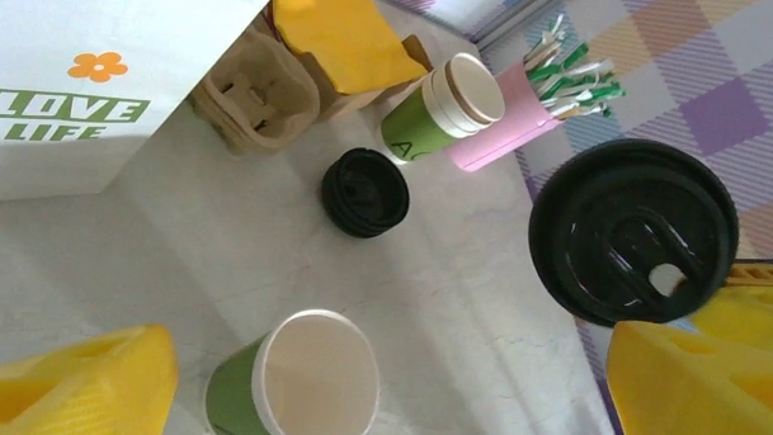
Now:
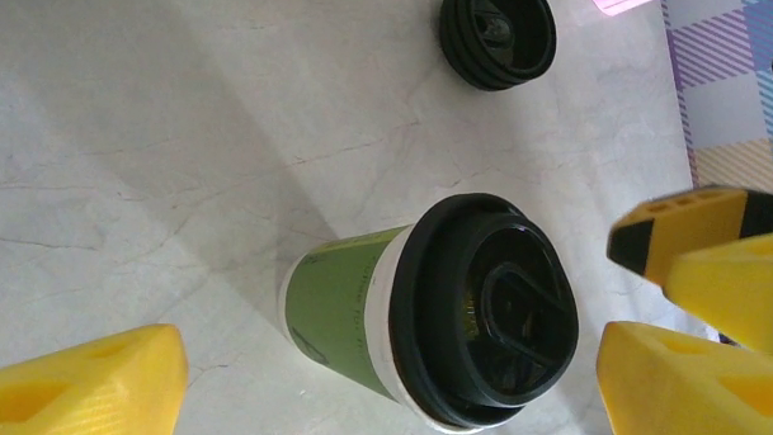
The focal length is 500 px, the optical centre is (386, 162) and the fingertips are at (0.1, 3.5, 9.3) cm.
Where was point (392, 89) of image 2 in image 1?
[288, 243]
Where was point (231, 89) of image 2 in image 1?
[165, 252]
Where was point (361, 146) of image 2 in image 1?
[263, 286]
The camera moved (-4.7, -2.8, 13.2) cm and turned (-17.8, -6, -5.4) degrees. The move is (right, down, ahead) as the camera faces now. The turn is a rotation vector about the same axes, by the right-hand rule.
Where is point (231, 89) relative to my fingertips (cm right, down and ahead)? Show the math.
Same point in image 1: (165, 252)
Lens distortion: small, but the point shifts too little to triangulate reliably
Depth by eye ≈ 26.8 cm
Right of the camera = (x − centre x) × depth ÷ focal length = (231 − 386) × 26.8 ÷ 500 = -8.3 cm
Down from the camera = (y − centre y) × depth ÷ focal length = (89 − 162) × 26.8 ÷ 500 = -3.9 cm
Offset = (right, down, depth) − fingertips = (-8.3, -3.9, 26.8) − (0.1, 3.5, 9.3) = (-8.4, -7.4, 17.5) cm
Between the fingers? no
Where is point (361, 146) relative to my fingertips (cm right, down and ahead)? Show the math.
Same point in image 1: (263, 286)
Lens distortion: small
With the camera's turn undone = (263, 286) rotated by (17.8, 6, 5.4) degrees = (316, 118)
Shift in x = 316 − 361 = -45 px
Pixels from centre = 316 − 386 = -70 px
Depth = (focal length × move right − pixels from centre × move ahead) ÷ shift = (500 × (-4.7) − (-70) × 13.2) ÷ (-45) = (-2350 − (-924)) ÷ (-45) = -1426 ÷ (-45) = 31.7 cm
Right of the camera = (x − centre x) × depth ÷ focal length = (361 − 386) × 31.7 ÷ 500 = -1.6 cm
Down from the camera = (y − centre y) × depth ÷ focal length = (146 − 162) × 31.7 ÷ 500 = -1.0 cm
Offset = (right, down, depth) − fingertips = (-1.6, -1.0, 31.7) − (0.1, 3.5, 9.3) = (-1.7, -4.5, 22.4) cm
Between the fingers? no
